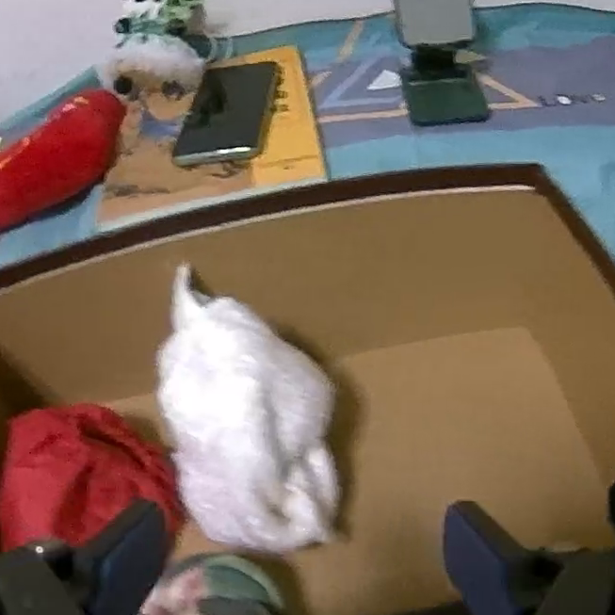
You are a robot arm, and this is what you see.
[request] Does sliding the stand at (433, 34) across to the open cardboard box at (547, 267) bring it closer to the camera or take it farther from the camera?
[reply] closer
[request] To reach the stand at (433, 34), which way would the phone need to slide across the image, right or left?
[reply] right
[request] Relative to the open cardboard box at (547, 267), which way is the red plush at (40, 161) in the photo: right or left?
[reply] left
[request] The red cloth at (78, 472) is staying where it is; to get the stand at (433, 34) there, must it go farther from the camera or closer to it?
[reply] closer
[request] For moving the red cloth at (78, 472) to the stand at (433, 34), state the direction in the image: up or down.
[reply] up
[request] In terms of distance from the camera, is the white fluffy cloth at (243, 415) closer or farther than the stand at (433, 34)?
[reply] closer
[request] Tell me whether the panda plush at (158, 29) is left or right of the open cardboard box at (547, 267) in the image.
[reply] left
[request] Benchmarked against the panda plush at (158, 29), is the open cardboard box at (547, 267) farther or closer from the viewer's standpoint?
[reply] closer
